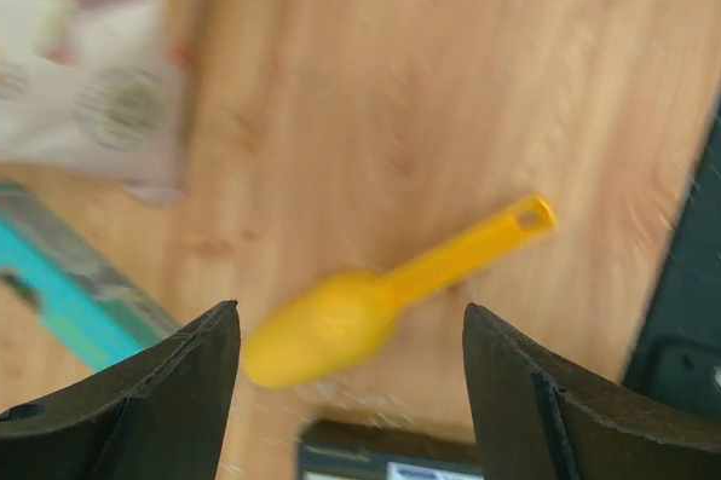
**Question:** what sideways move puts the gripper in line with the yellow scoop located at x=384, y=298? Tell me briefly.
**Answer:** Something like 1.9 cm right.

**Question:** what sideways move puts the gripper in line with the barcode label located at x=396, y=479? Tell me briefly.
**Answer:** Something like 2.7 cm right.

**Question:** how far ahead along the gripper direction is the yellow scoop located at x=384, y=298
Tell me briefly.
**Answer:** Estimated 10.0 cm.

